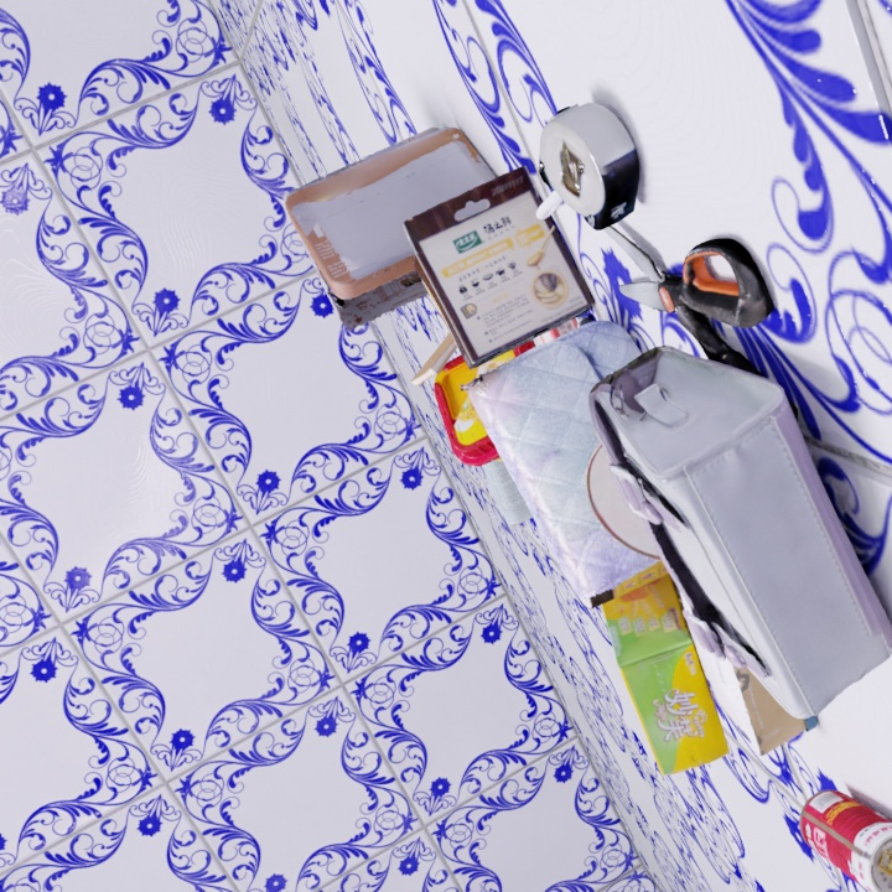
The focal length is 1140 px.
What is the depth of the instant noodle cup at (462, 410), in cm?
113.0
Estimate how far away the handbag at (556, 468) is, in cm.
87.8
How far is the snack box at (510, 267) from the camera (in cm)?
92.7
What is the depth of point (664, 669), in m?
1.038
